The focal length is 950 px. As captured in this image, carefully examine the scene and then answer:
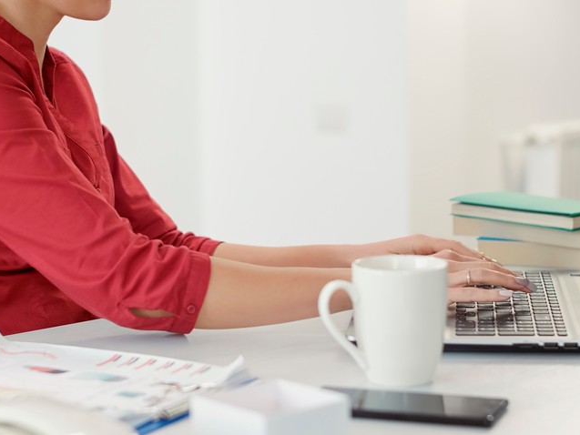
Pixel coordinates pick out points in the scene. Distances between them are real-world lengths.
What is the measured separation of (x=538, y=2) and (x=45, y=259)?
2.44 meters

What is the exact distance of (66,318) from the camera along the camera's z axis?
1256 millimetres

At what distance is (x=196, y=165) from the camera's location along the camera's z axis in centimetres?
331

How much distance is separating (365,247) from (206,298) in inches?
13.2

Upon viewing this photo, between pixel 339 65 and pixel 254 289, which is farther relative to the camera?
pixel 339 65

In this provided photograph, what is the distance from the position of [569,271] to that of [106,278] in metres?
0.70

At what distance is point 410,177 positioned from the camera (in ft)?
9.65

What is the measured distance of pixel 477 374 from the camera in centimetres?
89

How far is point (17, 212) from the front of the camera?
1.04 metres

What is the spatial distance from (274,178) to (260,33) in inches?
19.2

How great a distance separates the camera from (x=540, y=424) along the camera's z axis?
2.48 feet

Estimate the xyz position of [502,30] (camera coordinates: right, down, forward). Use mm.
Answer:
(674, -594, 3019)

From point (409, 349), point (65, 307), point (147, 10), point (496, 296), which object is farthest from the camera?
point (147, 10)

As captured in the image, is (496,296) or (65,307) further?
(65,307)

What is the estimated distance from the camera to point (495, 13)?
2.98 metres

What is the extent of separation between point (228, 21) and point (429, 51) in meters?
0.71

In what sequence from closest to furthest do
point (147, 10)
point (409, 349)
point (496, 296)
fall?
point (409, 349)
point (496, 296)
point (147, 10)

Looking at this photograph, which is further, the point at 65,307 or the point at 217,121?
the point at 217,121

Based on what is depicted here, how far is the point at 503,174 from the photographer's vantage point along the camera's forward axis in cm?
312

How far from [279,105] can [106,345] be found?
7.23 feet

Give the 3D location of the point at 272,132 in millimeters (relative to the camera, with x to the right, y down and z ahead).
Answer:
(-58, -287, 3220)

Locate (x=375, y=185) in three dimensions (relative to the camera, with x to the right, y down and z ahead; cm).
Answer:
(27, -10, 304)

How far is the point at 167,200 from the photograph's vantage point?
3216 mm
